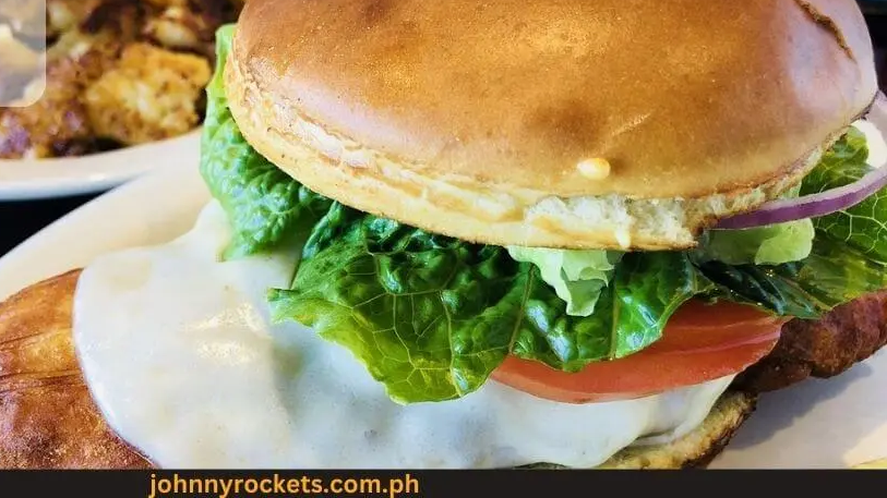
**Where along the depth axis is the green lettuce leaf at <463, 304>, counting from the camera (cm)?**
20.6

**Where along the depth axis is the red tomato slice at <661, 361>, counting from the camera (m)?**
0.212

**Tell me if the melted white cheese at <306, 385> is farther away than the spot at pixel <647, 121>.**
yes

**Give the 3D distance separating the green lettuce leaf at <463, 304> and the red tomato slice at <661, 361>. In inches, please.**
1.4

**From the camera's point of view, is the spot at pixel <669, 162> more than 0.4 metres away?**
no

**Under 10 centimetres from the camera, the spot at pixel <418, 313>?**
no

